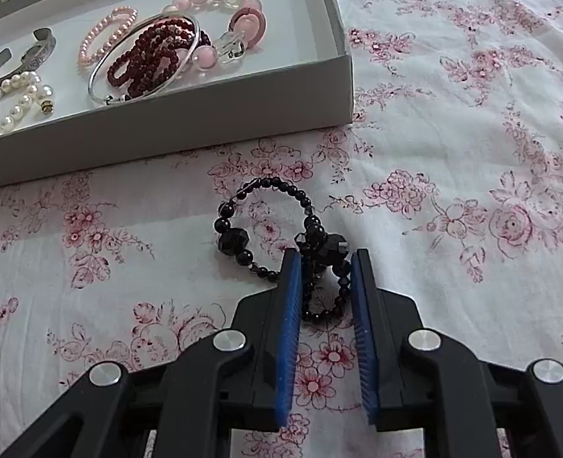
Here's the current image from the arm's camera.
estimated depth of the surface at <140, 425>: 3 inches
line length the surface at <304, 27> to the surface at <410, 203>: 5 inches
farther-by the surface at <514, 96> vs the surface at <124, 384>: 3 inches
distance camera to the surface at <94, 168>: 7 inches
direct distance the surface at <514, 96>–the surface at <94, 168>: 8 inches
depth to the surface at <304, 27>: 8 inches
